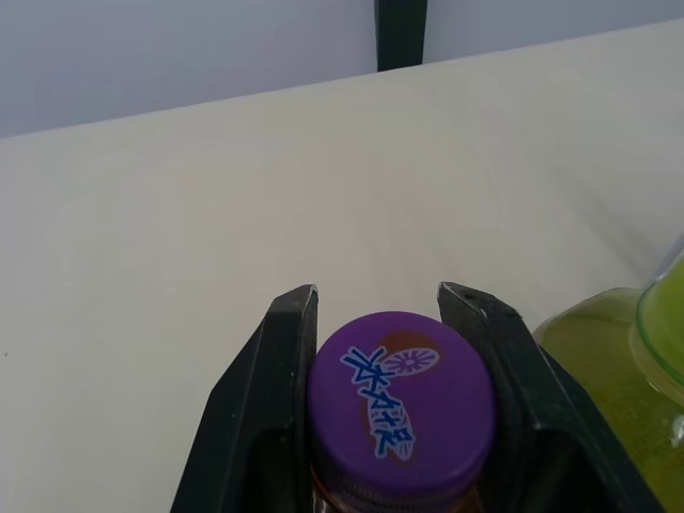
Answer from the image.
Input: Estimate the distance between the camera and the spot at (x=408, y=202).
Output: Close to 32.4 centimeters.
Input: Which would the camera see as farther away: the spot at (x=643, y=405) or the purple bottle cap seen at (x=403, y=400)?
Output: The spot at (x=643, y=405) is further away.
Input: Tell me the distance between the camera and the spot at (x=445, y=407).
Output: 6.4 centimeters.
